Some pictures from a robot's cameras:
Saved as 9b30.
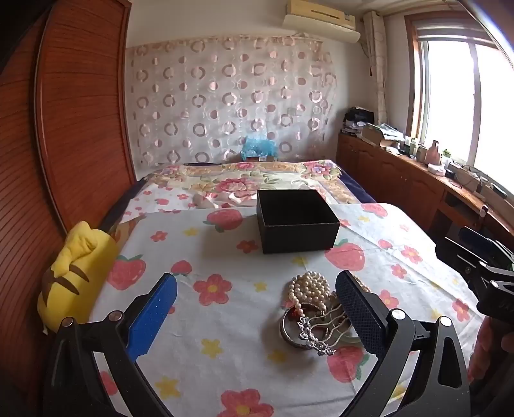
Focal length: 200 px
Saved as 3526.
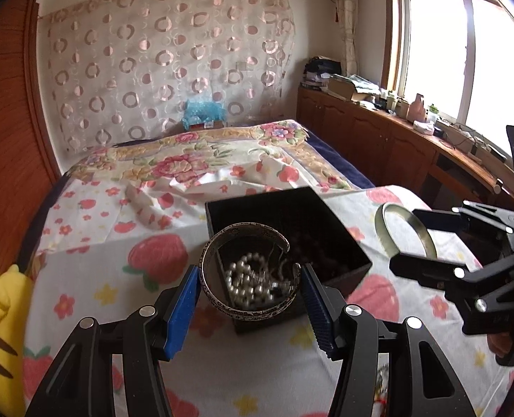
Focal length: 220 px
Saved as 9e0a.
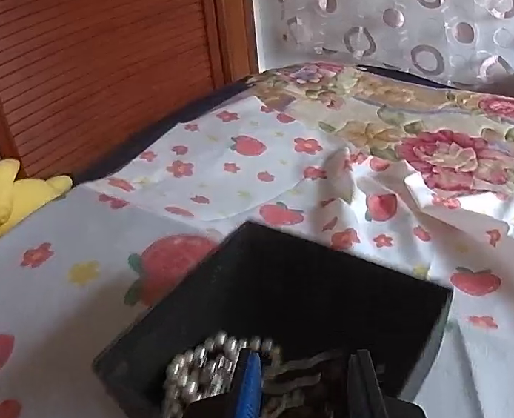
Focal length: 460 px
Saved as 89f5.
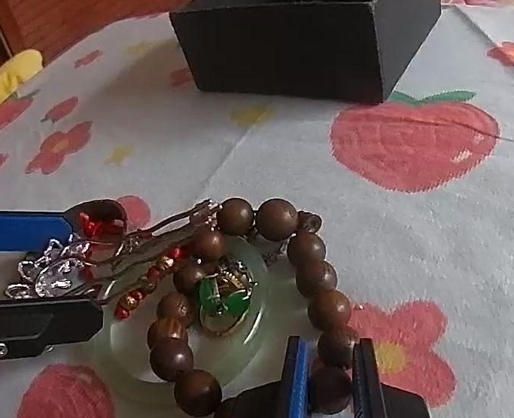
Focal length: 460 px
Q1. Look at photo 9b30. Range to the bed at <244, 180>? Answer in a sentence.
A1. The depth is 4.2 feet.

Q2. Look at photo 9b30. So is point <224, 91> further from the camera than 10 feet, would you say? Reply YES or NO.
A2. NO.

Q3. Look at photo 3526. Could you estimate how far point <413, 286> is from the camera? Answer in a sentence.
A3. I'd estimate 0.7 feet.

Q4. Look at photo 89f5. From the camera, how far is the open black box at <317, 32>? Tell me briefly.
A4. Maybe 0.7 feet.

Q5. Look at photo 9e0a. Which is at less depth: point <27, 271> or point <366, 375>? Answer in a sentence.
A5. It's point <366, 375>.

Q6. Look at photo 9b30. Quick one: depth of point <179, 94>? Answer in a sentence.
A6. I'd estimate 5.4 feet.

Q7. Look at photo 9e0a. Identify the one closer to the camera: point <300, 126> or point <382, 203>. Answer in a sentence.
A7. It looks like point <382, 203> is nearer.

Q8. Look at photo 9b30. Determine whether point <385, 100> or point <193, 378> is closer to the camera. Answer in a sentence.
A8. Point <193, 378> is closest.

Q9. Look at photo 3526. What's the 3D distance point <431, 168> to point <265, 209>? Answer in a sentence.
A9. I get 4.2 feet.

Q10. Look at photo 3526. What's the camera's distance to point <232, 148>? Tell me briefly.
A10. 3.7 feet or so.

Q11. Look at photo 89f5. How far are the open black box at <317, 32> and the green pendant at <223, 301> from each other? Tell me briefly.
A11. Just about 0.5 feet.

